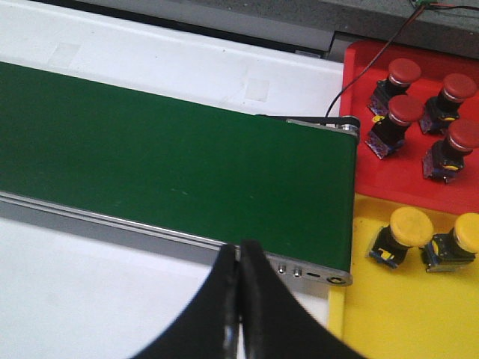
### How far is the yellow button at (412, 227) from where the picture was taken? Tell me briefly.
Somewhere near 32.7 cm.

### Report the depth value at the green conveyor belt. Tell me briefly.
Roughly 35.6 cm from the viewpoint.

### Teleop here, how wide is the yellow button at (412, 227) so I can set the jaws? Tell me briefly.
About 3.6 cm.

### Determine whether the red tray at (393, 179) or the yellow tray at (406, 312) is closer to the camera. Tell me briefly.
Pretty sure it's the yellow tray.

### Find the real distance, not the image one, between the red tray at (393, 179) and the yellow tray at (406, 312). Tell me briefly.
Looks like 15.3 cm.

